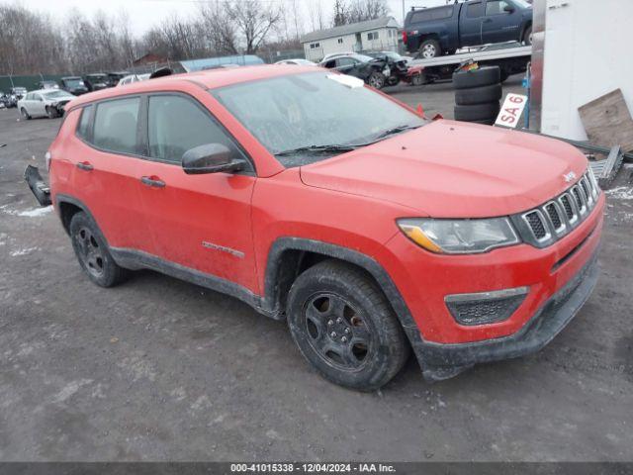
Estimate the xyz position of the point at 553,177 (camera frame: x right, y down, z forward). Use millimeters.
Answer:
(1229, -310, 2686)

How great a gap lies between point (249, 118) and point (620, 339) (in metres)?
2.68

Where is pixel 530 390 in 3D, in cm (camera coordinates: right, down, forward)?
(118, 84, 286)

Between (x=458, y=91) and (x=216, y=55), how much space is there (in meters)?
58.1

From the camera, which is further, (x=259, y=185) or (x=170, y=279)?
(x=170, y=279)

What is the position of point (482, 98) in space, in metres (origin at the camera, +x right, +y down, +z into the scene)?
(2.51, -2.11, 7.85)

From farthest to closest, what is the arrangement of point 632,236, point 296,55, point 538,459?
point 296,55 → point 632,236 → point 538,459

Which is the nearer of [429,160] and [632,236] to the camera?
[429,160]

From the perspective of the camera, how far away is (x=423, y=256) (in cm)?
239

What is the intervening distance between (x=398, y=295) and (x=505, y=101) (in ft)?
18.0

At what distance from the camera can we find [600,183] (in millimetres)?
6020

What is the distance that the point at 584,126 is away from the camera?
750 cm

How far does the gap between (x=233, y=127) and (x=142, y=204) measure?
1.10 m

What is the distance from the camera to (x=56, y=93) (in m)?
25.6

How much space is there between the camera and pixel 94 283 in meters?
5.01

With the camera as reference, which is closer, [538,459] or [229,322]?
[538,459]

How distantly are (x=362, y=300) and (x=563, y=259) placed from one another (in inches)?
39.6

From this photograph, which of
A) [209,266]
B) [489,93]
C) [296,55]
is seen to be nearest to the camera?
[209,266]

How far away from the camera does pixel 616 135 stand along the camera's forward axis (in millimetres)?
7051

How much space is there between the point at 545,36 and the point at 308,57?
49.2 meters

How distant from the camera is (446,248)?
238 centimetres

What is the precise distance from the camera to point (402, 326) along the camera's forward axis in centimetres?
263

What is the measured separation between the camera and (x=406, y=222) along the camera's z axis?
242 cm
